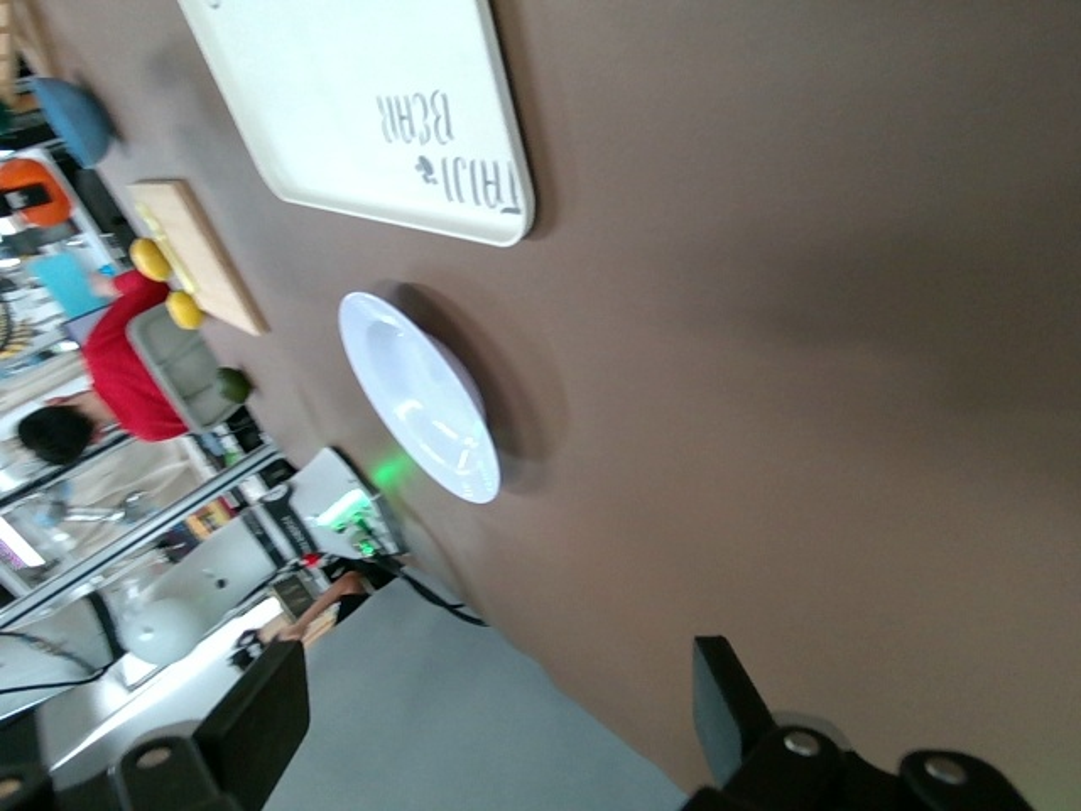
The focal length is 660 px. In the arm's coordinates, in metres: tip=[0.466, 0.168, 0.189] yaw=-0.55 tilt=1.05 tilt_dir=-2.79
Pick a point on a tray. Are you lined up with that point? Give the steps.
Tray: at (374, 108)
Where the gripper would land if it went straight down: (875, 307)
Error right in the image ≈ -0.333 m
Error up in the image ≈ -0.032 m (measured in the arm's xy plane; from this camera angle, the point appears above the landing spot)
Image right, in the arm's axes = (cos(yaw), sin(yaw)) = (cos(-0.55), sin(-0.55)) = (0.853, -0.523)
Image up, in the arm's axes = (-sin(yaw), cos(yaw)) = (0.523, 0.853)
Move = error right * image right + error up * image up = -0.333 * (0.853, -0.523) + (-0.032) * (0.523, 0.853) = (-0.301, 0.147) m
Target = tip + move = (0.466, 0.168) + (-0.301, 0.147) = (0.165, 0.315) m
Distance to move = sqrt((-0.301)^2 + 0.147^2) = 0.335 m
Lined up (within 0.02 m)? 0.335 >= 0.02, so no
